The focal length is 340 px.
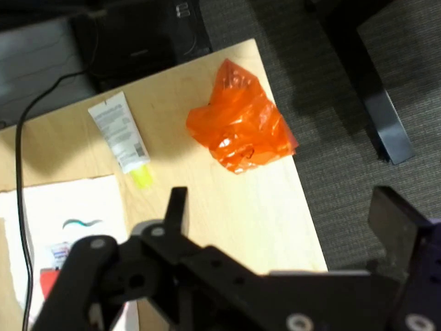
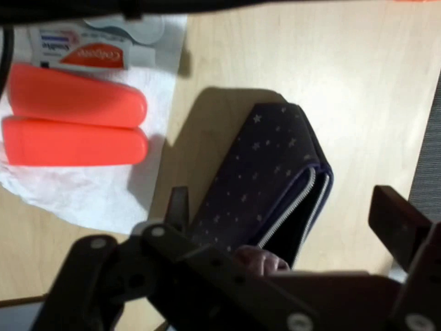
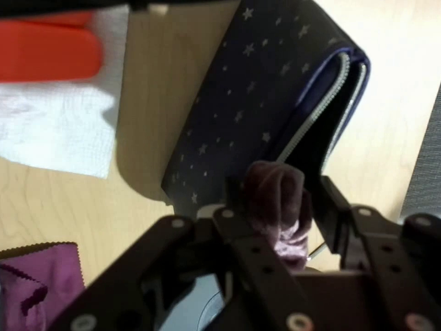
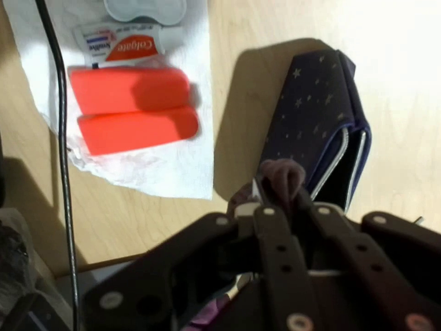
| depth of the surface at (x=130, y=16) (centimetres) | 28 |
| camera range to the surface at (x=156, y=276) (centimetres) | 9 |
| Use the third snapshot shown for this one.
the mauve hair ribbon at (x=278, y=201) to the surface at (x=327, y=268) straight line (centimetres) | 29 |
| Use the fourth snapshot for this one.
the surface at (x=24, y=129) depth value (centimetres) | 36 |
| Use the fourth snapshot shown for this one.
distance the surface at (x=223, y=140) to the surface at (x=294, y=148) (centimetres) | 10 |
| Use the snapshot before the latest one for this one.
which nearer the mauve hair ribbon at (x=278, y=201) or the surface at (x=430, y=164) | mauve hair ribbon at (x=278, y=201) |
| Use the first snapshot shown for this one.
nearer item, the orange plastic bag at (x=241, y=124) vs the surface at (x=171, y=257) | surface at (x=171, y=257) |
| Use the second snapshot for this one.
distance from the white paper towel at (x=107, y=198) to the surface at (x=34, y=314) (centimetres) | 17 |
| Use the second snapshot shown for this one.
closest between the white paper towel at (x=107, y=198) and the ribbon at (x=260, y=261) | ribbon |
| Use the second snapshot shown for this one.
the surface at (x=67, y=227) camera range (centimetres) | 34 |
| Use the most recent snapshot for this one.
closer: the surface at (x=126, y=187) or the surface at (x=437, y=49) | surface at (x=437, y=49) |
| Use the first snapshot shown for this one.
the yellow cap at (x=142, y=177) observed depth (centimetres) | 43 |
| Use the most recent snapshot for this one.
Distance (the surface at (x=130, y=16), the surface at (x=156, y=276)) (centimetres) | 25 |
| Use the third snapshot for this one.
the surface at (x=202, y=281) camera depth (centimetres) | 35 |
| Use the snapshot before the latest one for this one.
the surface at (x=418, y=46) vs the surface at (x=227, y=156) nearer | surface at (x=227, y=156) |
